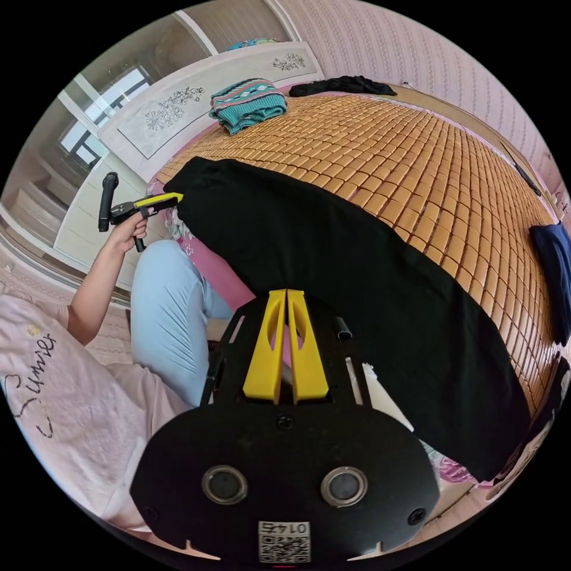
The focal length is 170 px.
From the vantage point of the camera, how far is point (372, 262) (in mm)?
169

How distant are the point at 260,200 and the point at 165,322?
31.7 cm

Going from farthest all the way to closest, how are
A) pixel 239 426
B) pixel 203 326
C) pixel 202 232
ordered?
pixel 203 326 → pixel 202 232 → pixel 239 426

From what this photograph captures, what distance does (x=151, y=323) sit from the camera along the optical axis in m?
0.292

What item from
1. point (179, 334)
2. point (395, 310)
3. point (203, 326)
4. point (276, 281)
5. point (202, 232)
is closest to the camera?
point (395, 310)

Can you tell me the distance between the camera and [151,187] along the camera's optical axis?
63.4 cm

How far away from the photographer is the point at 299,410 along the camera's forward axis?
4.7 cm

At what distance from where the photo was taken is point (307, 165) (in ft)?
0.884

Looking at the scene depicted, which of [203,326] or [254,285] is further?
[203,326]

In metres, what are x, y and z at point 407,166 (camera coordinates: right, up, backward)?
(0.229, 0.236, -0.213)

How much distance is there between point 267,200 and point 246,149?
29.8 cm

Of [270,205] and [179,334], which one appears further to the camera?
[179,334]

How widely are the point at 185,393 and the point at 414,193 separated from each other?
60.5 centimetres

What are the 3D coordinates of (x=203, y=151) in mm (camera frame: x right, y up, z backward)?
(-355, 594, -509)

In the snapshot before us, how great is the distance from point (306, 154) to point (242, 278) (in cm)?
29.9

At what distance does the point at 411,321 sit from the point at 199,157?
0.708 meters

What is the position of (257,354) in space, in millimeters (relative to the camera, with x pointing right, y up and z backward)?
(-13, -28, -72)

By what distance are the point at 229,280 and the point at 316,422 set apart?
9.73 inches

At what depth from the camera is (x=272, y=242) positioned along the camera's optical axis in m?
0.218

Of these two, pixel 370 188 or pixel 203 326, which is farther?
pixel 203 326

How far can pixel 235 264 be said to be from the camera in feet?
0.748

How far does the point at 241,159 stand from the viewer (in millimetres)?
352

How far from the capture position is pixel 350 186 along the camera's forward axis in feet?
0.742
